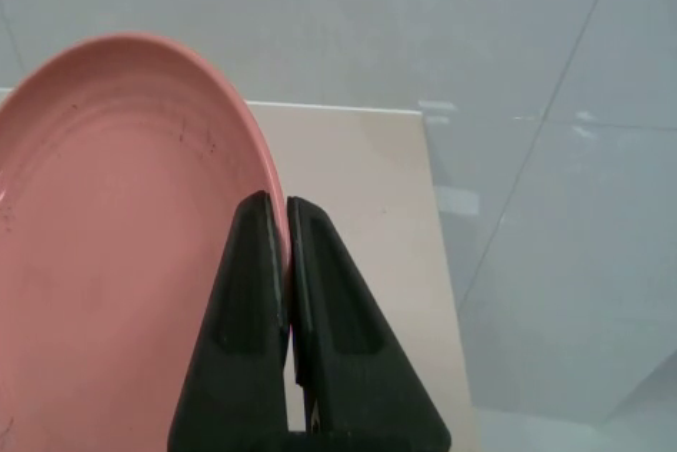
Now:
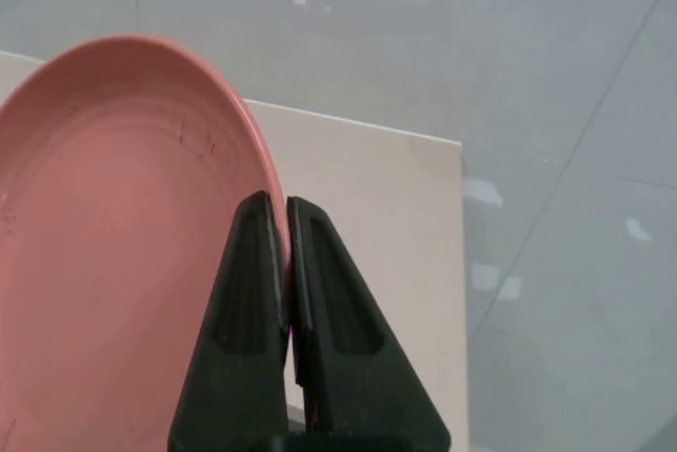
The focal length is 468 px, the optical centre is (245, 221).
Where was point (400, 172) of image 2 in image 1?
[353, 162]
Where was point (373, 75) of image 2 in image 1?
[301, 45]
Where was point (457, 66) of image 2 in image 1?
[400, 20]
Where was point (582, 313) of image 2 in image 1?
[572, 270]
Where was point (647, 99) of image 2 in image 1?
[632, 26]
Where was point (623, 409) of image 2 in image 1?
[622, 353]
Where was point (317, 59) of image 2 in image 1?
[230, 36]
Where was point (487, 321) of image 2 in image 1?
[472, 292]
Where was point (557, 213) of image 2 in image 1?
[537, 171]
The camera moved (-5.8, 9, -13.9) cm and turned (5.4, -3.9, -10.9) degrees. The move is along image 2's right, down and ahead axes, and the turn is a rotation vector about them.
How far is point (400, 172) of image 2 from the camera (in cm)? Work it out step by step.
In image 1: (353, 162)
Lens distortion: small
With the camera's turn undone = (353, 162) rotated by (-5.4, 3.9, 10.9) degrees = (392, 230)
Shift in y = 230 - 172 = 58 px
Pixels from centre = 230 - 221 = 9 px
Depth = (focal length * move down - pixels from centre * move ahead) / shift = (468 * 9 - 9 * (-13.9)) / 58 = (4212 - (-125.1)) / 58 = 4337.1 / 58 = 74.8 cm
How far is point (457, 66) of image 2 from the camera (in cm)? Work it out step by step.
In image 1: (400, 20)
Lens distortion: small
With the camera's turn undone = (400, 20) rotated by (-5.4, 3.9, 10.9) degrees = (462, 101)
Shift in y = 101 - 66 = 35 px
Pixels from centre = 101 - 221 = -120 px
Depth = (focal length * move down - pixels from centre * move ahead) / shift = (468 * 9 - (-120) * (-13.9)) / 35 = (4212 - 1668) / 35 = 2544 / 35 = 72.7 cm
